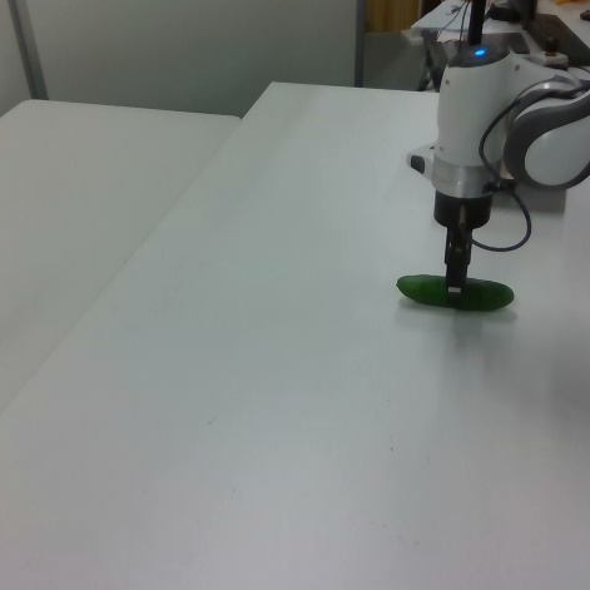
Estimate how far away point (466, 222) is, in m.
1.024
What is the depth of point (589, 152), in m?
0.840
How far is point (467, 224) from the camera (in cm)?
102.6
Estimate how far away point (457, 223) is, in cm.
102.8
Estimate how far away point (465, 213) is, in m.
1.016
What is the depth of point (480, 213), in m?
1.018
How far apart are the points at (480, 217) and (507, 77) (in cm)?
19.3
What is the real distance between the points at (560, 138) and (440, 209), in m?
0.223
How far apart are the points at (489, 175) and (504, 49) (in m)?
0.155
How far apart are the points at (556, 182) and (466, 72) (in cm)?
16.9
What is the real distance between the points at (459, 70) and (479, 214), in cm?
20.1
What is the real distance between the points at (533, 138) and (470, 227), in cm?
19.8
